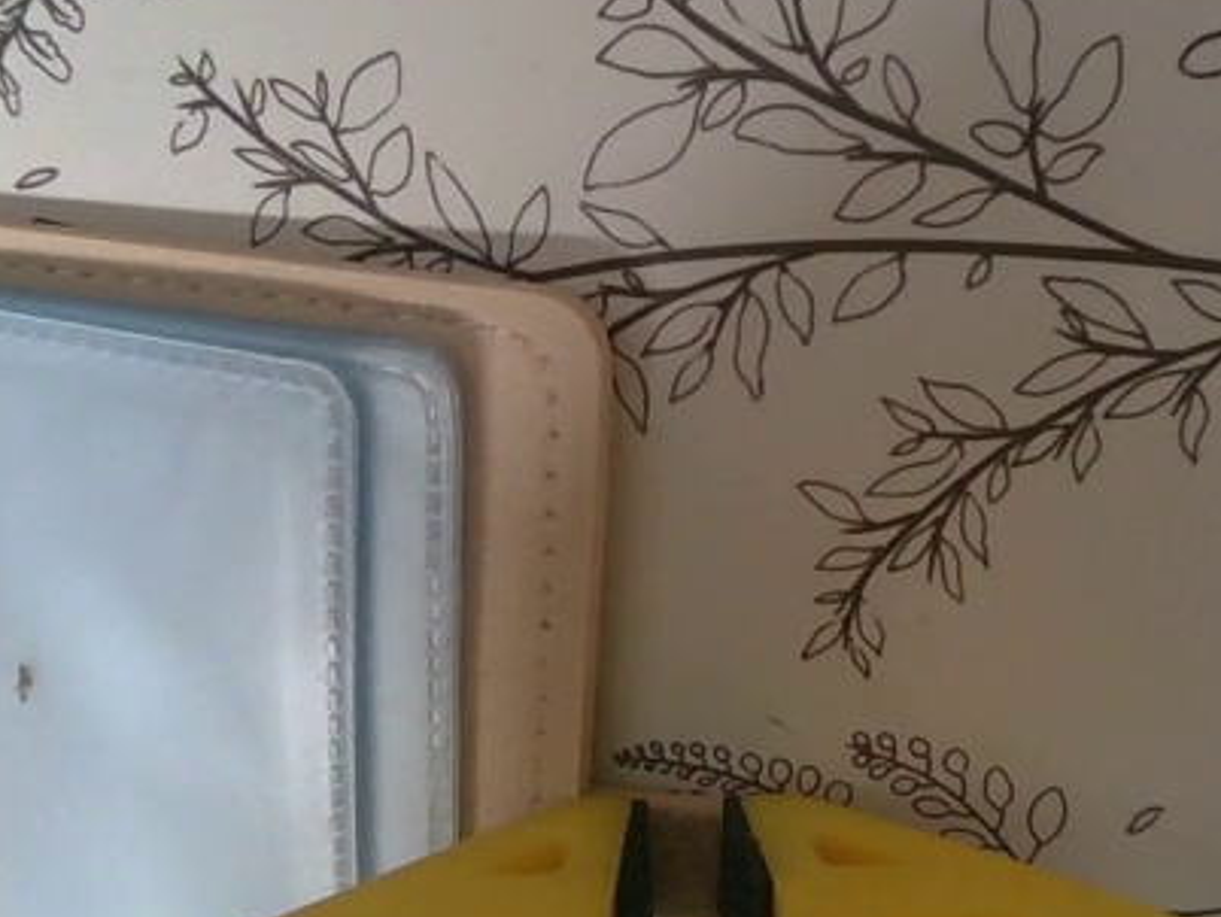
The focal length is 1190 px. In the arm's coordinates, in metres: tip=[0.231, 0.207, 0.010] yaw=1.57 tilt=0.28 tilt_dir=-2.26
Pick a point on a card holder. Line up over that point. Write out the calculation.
Card holder: at (539, 548)
Spot straight below the gripper: (693, 842)
Gap right in the image ≈ -0.010 m
Gap up in the image ≈ 0.025 m
Image right, in the arm's axes = (cos(yaw), sin(yaw)) = (cos(1.57), sin(1.57)) = (0.001, 1.000)
Image up, in the arm's axes = (-sin(yaw), cos(yaw)) = (-1.000, 0.001)
Move = gap right × image right + gap up × image up = -0.010 × (0.001, 1.000) + 0.025 × (-1.000, 0.001) = (-0.025, -0.010) m
Goal = tip + move = (0.231, 0.207) + (-0.025, -0.010) = (0.206, 0.197) m
Length of the move = √((-0.025)² + (-0.010)²) = 0.027 m
Lined up to begin with (within 0.02 m)? 0.027 ≥ 0.02, so no
